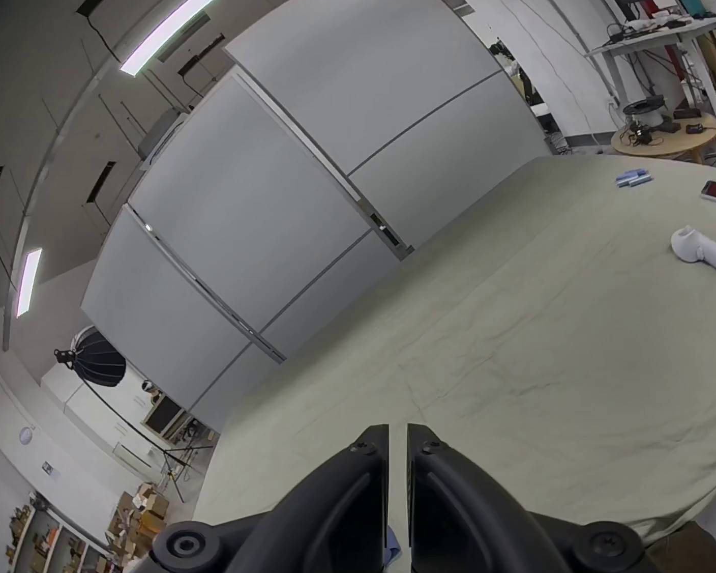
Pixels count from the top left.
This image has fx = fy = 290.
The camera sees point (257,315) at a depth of 169 cm.
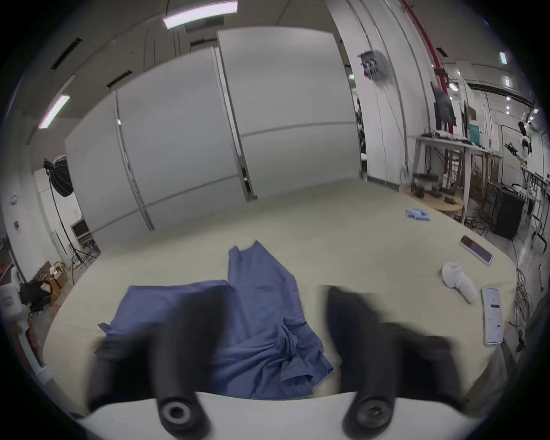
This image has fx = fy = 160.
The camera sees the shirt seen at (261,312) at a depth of 31 cm.
